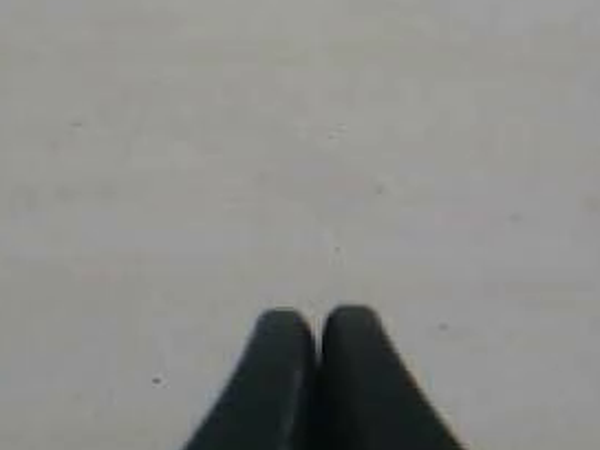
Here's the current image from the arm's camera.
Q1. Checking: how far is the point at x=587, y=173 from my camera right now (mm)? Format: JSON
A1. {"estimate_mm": 406}

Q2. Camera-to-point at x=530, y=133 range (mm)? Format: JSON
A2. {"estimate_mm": 425}

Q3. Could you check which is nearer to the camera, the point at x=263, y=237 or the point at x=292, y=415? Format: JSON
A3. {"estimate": "point at x=292, y=415"}

